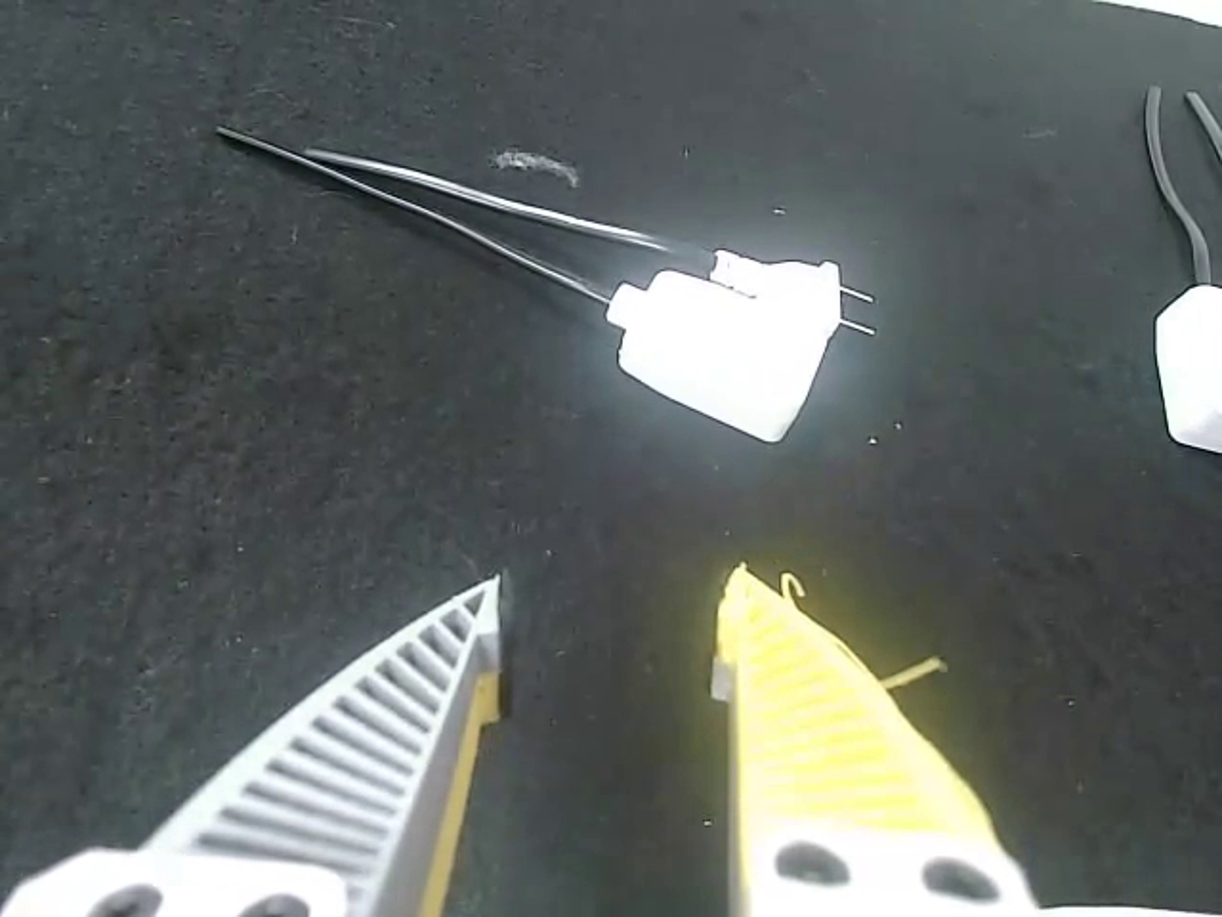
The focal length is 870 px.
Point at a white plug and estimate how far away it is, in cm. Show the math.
Pixel: (1190, 323)
Endpoints: (1188, 291), (1188, 444)
Span in pixels = 444 − 291 = 153 px
True span ≈ 4.6 cm
Distance from the camera = focal length × true span / span in pixels = 870 × 4.6 / 153 = 26.2 cm
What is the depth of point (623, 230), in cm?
25.6
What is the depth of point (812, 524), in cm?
22.0
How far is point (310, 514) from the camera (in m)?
0.199
